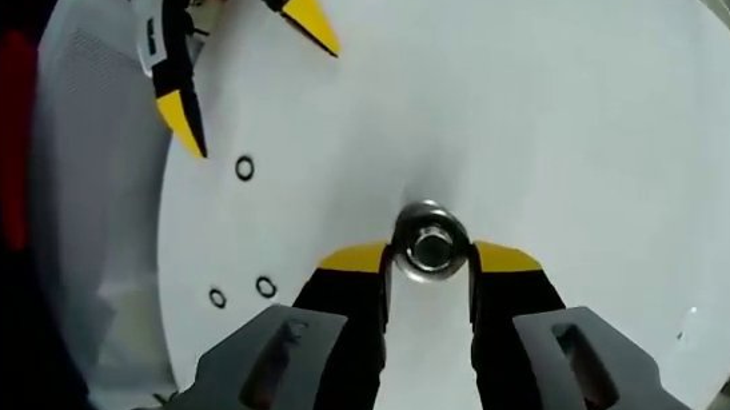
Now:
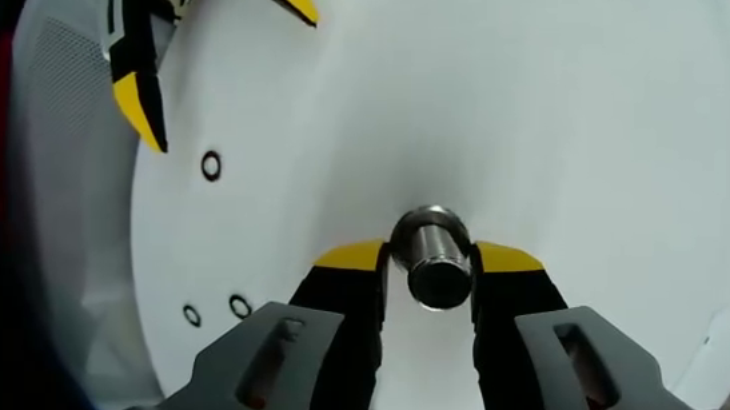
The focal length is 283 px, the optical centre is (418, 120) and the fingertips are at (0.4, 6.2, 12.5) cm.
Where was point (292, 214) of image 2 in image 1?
[314, 209]
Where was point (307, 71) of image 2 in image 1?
[328, 91]
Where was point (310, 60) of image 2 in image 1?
[329, 82]
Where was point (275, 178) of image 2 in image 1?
[301, 179]
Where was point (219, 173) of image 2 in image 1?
[252, 174]
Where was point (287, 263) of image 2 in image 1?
[302, 252]
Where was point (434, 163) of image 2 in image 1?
[430, 170]
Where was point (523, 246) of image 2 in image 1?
[520, 246]
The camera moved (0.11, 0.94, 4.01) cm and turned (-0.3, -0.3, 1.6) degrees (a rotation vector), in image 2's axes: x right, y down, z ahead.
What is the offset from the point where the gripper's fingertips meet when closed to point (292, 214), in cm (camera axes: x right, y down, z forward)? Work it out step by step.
Match in image 1: (314, 209)
Lens distortion: too large to triangulate
Estimated depth: about 13.6 cm
Right of the camera: about -6.8 cm
Down from the camera: about 5.0 cm
From the fingertips = (right, down, depth) - fingertips = (-6.8, 5.0, 13.6) - (0.4, 6.2, 12.5) = (-7.2, -1.2, 1.1) cm
Between the fingers? no
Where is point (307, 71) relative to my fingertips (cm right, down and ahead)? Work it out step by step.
Match in image 1: (328, 91)
Lens distortion: too large to triangulate
Estimated depth: about 15.2 cm
Right of the camera: about -6.4 cm
Down from the camera: about -2.8 cm
From the fingertips = (right, down, depth) - fingertips = (-6.4, -2.8, 15.2) - (0.4, 6.2, 12.5) = (-6.8, -9.0, 2.7) cm
Between the fingers? no
